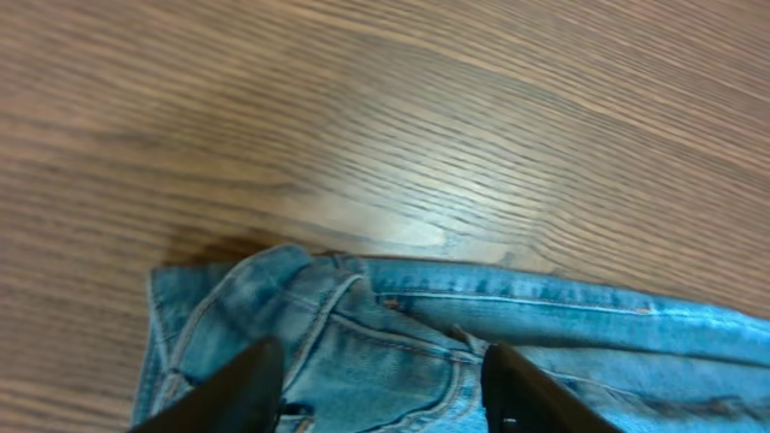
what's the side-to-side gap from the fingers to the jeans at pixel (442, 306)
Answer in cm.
Right by 2.9 centimeters

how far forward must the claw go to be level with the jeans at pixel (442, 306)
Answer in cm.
8.9 centimeters

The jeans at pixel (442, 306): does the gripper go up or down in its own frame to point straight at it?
Down

